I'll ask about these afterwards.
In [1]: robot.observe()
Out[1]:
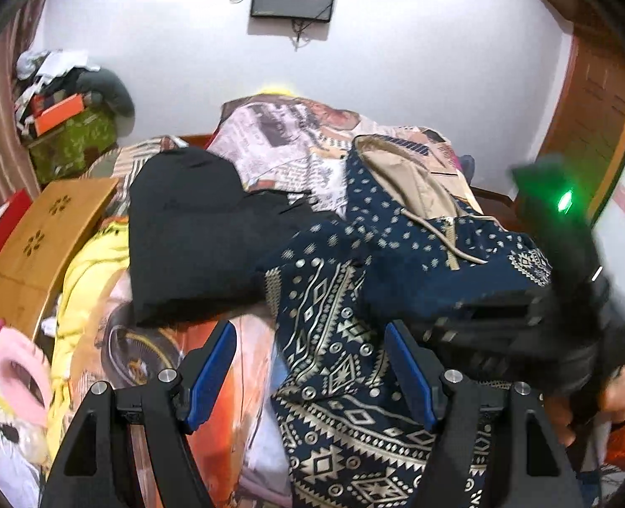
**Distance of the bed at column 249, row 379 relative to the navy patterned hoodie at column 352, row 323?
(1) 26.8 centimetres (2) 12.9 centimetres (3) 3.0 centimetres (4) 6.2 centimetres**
2

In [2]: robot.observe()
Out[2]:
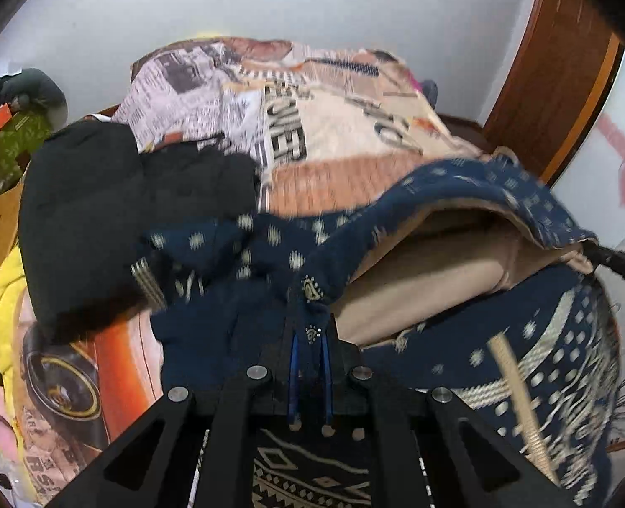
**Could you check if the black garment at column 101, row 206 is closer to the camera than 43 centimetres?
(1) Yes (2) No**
1

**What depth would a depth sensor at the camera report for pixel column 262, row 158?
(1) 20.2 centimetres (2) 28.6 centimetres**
2

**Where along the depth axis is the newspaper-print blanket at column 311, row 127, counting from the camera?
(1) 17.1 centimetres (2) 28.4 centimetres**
2

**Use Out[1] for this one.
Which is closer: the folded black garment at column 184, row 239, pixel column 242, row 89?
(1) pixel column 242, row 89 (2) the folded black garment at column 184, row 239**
2

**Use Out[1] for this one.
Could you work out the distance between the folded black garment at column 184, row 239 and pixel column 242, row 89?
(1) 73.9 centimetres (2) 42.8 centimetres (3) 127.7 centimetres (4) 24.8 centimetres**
3

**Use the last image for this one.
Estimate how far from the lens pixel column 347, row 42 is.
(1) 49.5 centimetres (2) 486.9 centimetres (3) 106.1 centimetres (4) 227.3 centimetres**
3

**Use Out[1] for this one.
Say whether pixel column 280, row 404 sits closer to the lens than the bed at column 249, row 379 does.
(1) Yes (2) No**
1

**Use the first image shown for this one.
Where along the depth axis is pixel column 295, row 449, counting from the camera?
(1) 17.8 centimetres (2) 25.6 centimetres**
1

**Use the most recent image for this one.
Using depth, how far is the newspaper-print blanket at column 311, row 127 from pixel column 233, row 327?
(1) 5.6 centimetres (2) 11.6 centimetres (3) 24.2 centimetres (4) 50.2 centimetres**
3

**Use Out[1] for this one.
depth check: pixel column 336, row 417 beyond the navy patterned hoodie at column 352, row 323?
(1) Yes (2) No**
2

